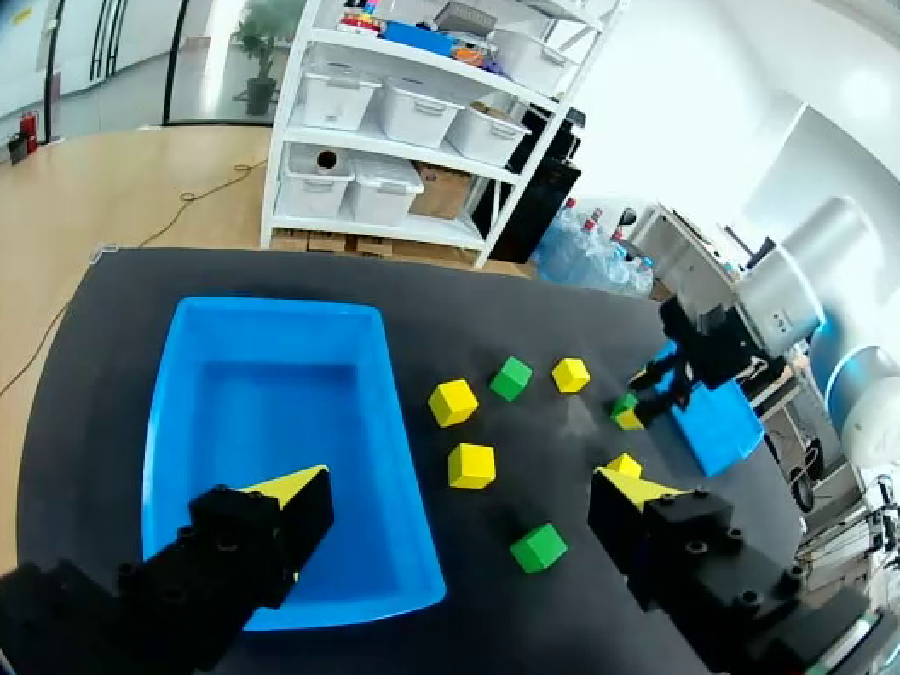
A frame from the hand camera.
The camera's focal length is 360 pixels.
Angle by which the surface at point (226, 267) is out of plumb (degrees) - 90 deg
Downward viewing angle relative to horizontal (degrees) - 42 deg
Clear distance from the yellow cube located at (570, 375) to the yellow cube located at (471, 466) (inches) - 6.2 inches
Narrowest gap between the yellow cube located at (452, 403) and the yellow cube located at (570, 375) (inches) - 5.5 inches
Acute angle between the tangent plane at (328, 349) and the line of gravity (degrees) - 1 deg
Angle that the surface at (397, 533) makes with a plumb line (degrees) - 5 deg
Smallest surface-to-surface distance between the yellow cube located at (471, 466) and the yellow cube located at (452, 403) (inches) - 1.1 inches
